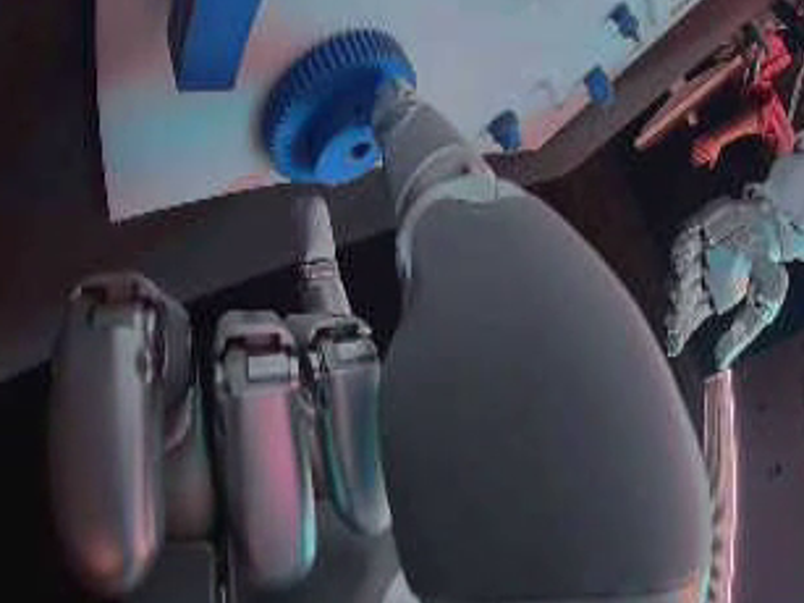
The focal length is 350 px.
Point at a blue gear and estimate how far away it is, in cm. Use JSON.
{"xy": [318, 121], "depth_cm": 11.2}
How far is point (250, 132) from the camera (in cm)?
11.6
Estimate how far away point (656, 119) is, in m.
1.30
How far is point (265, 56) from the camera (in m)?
0.09
